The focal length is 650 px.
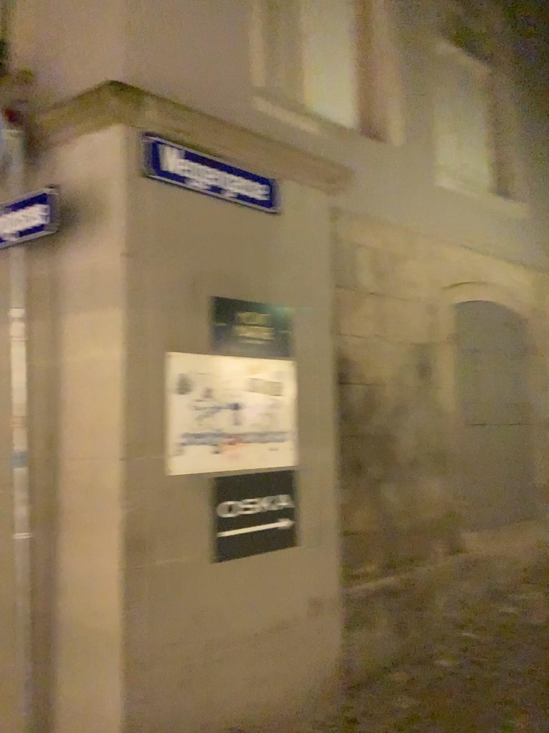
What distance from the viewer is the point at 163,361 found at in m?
2.95

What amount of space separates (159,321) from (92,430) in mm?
594

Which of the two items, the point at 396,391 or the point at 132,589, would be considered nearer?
the point at 132,589

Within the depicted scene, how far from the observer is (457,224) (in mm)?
4836

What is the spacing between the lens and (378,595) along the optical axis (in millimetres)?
3905

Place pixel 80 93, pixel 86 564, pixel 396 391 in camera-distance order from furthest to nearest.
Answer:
pixel 396 391, pixel 80 93, pixel 86 564

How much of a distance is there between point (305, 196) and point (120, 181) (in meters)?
1.13

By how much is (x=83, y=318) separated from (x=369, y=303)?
181 centimetres

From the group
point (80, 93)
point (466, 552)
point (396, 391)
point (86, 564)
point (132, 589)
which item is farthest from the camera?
point (466, 552)

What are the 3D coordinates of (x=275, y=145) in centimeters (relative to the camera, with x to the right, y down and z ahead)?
(0, -120, 352)

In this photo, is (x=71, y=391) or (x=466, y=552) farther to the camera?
(x=466, y=552)

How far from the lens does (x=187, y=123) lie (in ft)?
10.2

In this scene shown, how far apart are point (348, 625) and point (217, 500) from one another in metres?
1.20

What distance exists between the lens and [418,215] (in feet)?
14.9

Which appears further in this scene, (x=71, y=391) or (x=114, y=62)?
(x=114, y=62)

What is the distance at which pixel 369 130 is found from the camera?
4.63 m

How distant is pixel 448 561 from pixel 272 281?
7.69 ft

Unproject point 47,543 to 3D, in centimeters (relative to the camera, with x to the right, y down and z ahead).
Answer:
(-109, 85, 312)

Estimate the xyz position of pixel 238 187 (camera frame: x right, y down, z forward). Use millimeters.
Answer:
(-181, -909, 3298)

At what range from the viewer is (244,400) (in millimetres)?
3249

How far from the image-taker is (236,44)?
3.49 metres

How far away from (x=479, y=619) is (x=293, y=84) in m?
3.69

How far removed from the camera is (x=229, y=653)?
3047 mm
